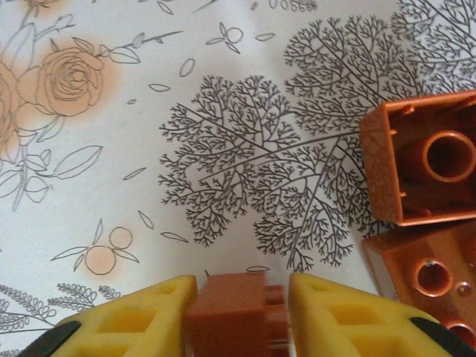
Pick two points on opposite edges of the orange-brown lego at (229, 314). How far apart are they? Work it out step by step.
Actual span ≈ 2.6 cm
Edge pixels: (185, 314), (286, 314)
Span in the image = 286 - 185 = 101 px
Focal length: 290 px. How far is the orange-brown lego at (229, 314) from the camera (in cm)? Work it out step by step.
Distance from the camera = focal length * actual span / span in the image = 290 * 2.6 / 101 = 7.5 cm
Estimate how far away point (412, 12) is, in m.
0.097
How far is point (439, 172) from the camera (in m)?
0.083
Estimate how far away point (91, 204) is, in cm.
10.5
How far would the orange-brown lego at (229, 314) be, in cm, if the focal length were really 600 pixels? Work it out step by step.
Distance from the camera = focal length * actual span / span in the image = 600 * 2.6 / 101 = 15.4 cm
